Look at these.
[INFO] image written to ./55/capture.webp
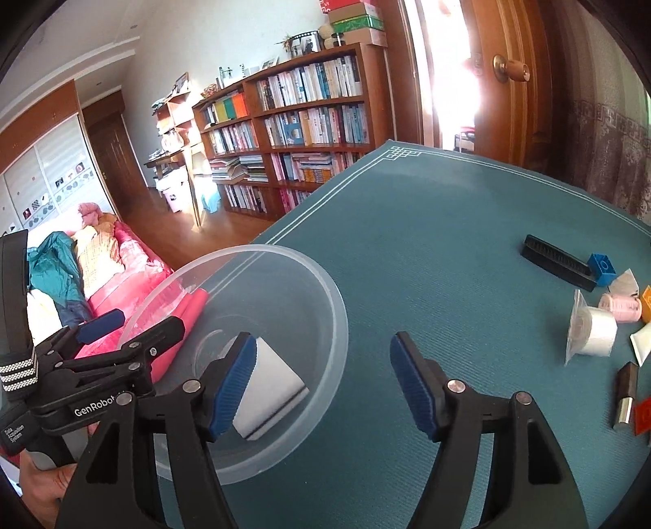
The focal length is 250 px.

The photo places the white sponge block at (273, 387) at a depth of 5.5 inches.
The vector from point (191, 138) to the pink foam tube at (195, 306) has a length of 98.4 inches.
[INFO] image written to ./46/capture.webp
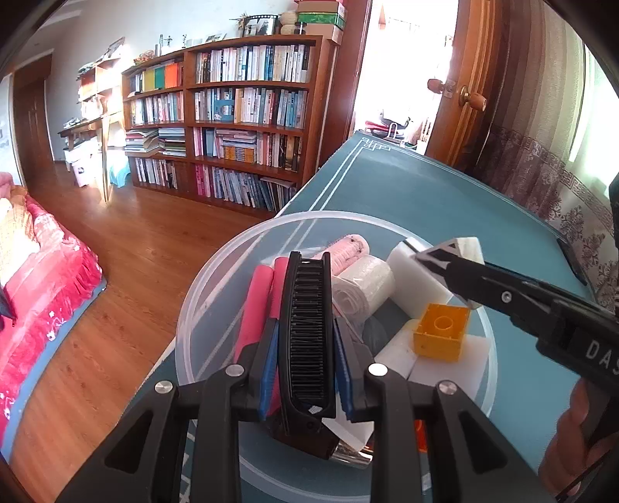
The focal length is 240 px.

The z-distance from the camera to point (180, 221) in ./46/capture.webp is 52.9 inches.
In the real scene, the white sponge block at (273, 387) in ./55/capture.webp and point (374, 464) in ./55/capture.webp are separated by 3.2 inches, point to point.
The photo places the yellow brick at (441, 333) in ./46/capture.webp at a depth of 4.8 inches.
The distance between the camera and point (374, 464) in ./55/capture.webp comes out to 4.6 inches.
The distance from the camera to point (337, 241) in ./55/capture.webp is 11.1 inches.
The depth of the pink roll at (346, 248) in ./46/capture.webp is 7.5 inches.
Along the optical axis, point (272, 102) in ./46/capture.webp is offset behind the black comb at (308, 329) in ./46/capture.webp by 35.4 inches.
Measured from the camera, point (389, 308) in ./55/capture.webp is 7.9 inches away.
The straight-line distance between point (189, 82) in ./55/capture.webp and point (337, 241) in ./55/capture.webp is 103.0 inches.
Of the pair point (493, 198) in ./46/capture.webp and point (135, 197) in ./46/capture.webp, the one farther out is point (135, 197) in ./46/capture.webp.
